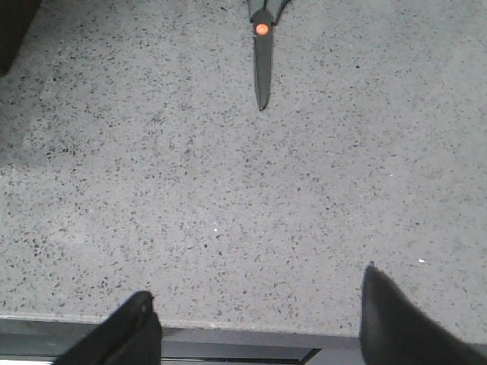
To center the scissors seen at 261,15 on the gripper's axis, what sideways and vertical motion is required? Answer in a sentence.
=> Shift 0.1 cm to the right and 8.8 cm up.
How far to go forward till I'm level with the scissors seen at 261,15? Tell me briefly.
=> 29.6 cm in the pointing direction.
